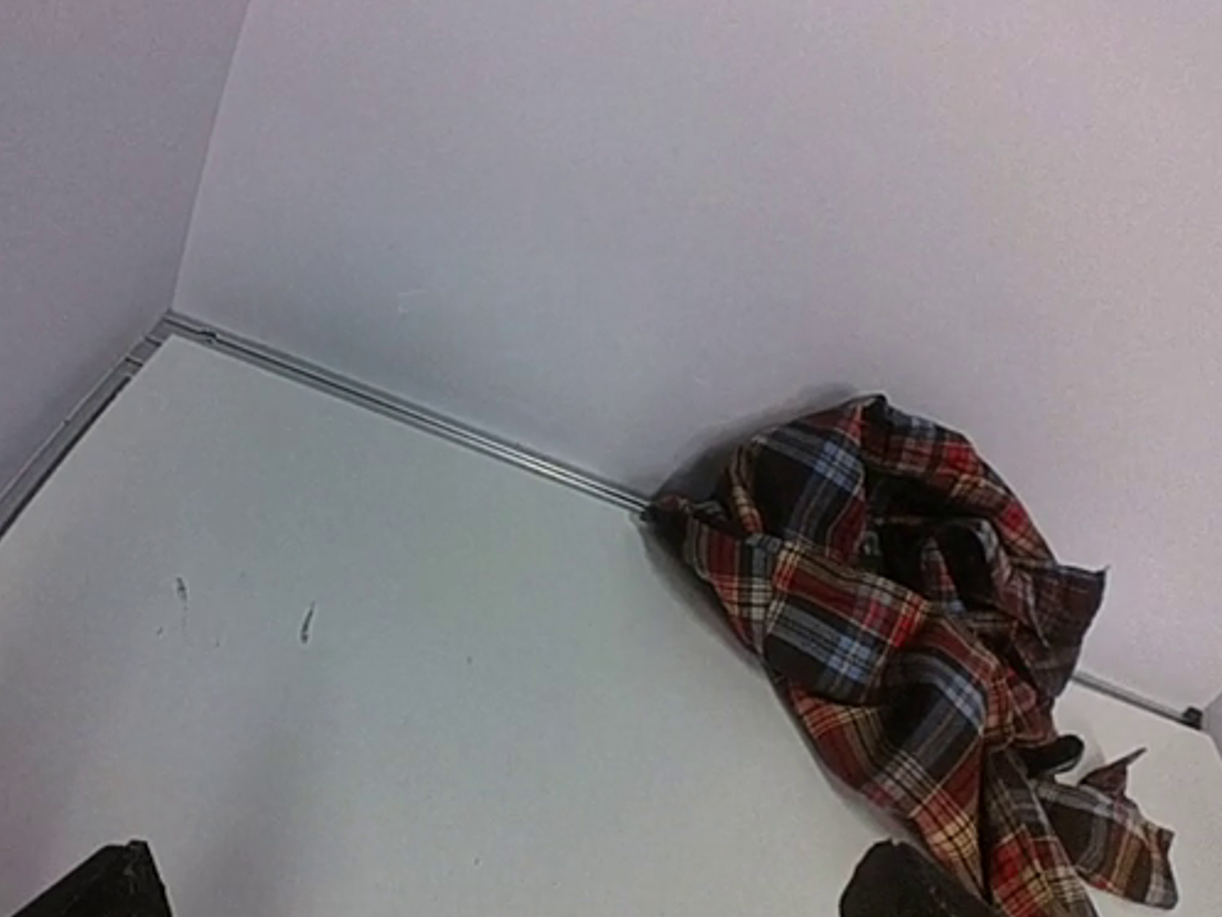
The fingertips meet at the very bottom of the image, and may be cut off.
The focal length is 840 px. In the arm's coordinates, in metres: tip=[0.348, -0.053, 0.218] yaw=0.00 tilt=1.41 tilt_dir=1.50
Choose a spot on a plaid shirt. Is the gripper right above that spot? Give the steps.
Plaid shirt: pixel (807, 564)
Going straight down, the gripper lands: below the image
Gap right in the image: about 0.246 m
Gap up in the image: about 0.308 m
Image right, in the arm's axes = (cos(yaw), sin(yaw)) = (cos(0.00), sin(0.00)) = (1.000, 0.000)
Image up, in the arm's axes = (-sin(yaw), cos(yaw)) = (0.000, 1.000)
Move = gap right * image right + gap up * image up = 0.246 * (1.000, 0.000) + 0.308 * (0.000, 1.000) = (0.246, 0.308) m
New position = tip + move = (0.348, -0.053) + (0.246, 0.308) = (0.594, 0.255) m
Distance to move = sqrt(0.246^2 + 0.308^2) = 0.394 m
Lined up (within 0.02 m)? 0.394 >= 0.02, so no
